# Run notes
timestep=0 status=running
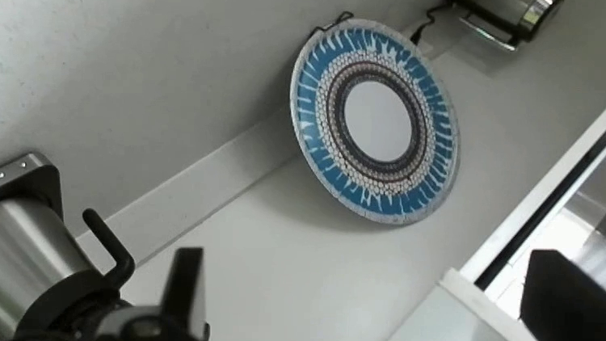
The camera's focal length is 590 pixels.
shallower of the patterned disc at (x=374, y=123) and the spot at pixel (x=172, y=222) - The spot at pixel (x=172, y=222).
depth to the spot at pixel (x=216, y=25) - 35 in.
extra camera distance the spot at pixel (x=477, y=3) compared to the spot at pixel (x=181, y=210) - 21 in.
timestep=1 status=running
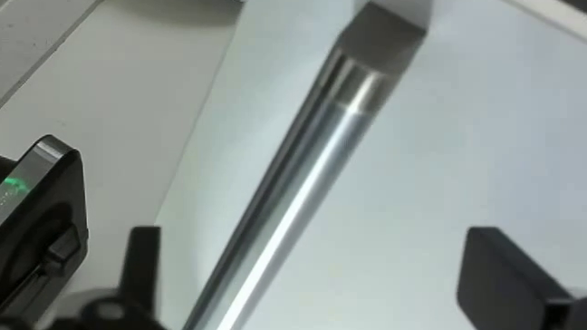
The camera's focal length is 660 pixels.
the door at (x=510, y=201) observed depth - 7 in.
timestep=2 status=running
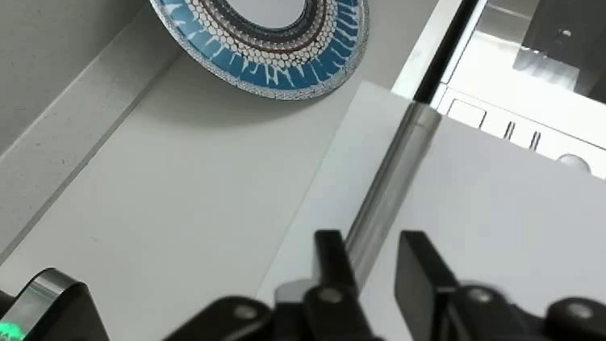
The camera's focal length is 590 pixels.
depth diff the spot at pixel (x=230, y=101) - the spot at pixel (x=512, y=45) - 15 in.
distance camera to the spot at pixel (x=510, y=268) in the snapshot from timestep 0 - 27 in.
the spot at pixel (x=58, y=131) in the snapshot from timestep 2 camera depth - 34 in.
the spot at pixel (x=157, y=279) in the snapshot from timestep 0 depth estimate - 38 in.
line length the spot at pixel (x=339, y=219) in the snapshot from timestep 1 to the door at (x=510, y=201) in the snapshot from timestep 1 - 2 in.
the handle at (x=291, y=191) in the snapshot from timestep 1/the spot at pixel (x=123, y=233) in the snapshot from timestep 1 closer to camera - The handle at (x=291, y=191) in the snapshot from timestep 1.
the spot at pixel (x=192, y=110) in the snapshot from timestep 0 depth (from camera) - 39 in.
